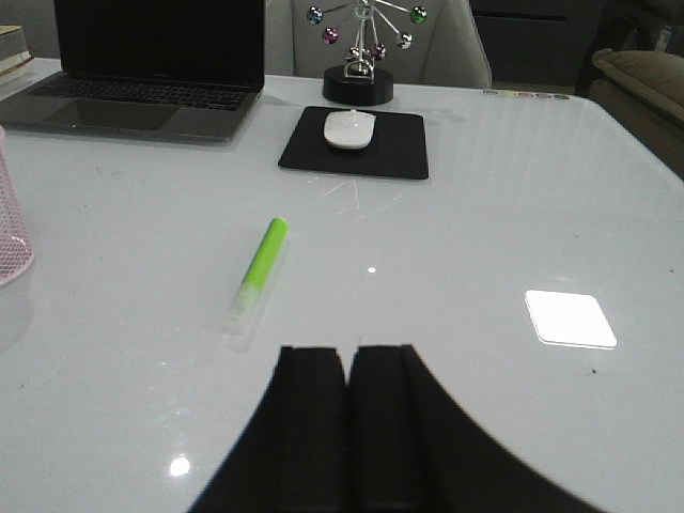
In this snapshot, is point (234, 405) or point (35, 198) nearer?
point (234, 405)

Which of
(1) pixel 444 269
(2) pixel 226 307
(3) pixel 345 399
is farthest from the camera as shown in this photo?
(1) pixel 444 269

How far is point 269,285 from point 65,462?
0.572 ft

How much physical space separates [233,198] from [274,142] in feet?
0.48

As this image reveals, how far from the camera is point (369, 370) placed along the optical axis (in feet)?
0.35

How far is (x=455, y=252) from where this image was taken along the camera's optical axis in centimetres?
45.2

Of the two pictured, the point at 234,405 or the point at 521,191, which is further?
the point at 521,191

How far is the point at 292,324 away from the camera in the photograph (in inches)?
14.33

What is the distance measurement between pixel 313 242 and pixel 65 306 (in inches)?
7.61

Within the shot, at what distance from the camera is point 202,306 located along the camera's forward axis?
0.38 m

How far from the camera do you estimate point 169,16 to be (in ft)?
2.46

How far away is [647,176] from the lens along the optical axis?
60.8cm

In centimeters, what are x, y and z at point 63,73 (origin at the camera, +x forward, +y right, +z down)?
(77.9, -40.3, -25.1)

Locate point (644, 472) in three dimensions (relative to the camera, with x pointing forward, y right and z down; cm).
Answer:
(28.2, 16.3, 12.2)

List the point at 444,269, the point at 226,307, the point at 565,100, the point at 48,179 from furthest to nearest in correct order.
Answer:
the point at 565,100 > the point at 48,179 > the point at 444,269 > the point at 226,307

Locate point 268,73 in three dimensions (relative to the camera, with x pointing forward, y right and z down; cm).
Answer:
(96.3, -12.7, -31.2)

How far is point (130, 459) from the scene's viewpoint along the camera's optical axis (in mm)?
272

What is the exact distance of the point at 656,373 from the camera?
344 mm

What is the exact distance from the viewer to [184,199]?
50.3cm

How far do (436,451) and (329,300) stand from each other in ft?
1.02

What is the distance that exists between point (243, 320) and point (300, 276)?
65mm

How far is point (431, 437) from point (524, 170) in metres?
0.57
